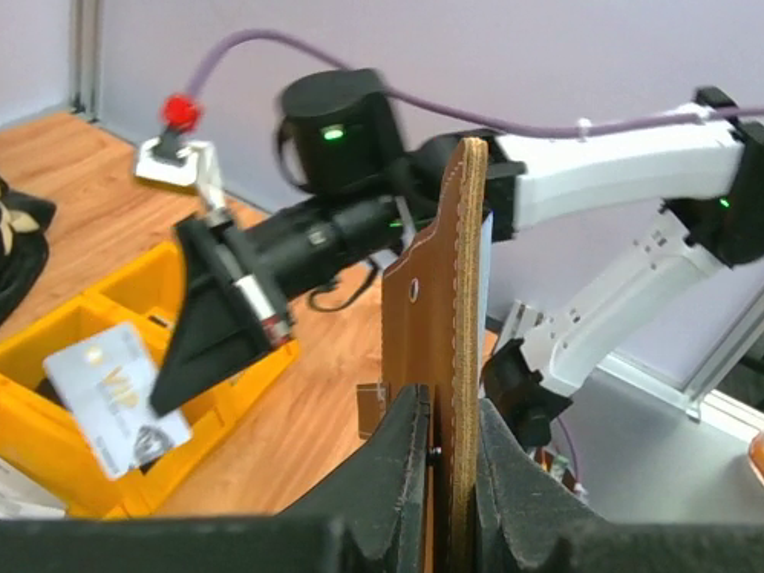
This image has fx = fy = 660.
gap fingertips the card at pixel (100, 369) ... 12.9 inches.
